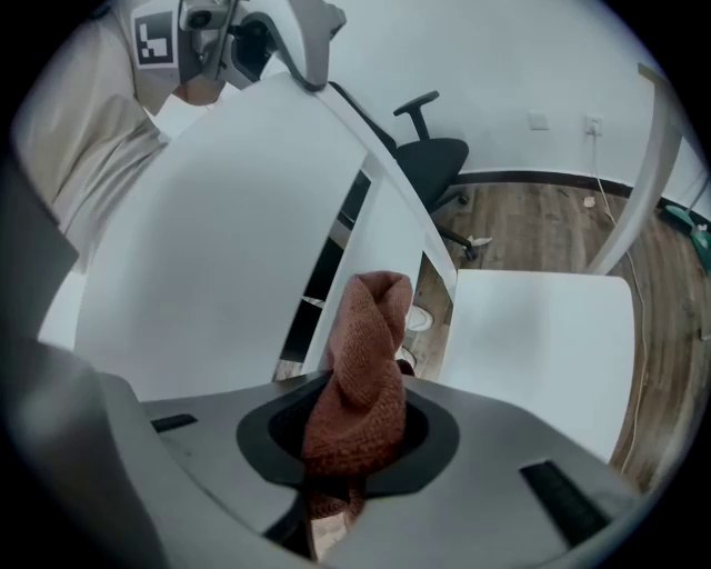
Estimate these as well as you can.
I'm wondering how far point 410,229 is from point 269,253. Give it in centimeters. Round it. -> Roughly 16 centimeters
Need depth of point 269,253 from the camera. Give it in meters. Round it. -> Roughly 0.08 meters
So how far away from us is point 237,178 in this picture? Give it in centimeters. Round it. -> Roughly 7 centimeters
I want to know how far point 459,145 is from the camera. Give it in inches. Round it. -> Roughly 17 inches
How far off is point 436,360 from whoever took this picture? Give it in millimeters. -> Roughly 673 millimeters
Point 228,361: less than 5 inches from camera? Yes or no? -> Yes
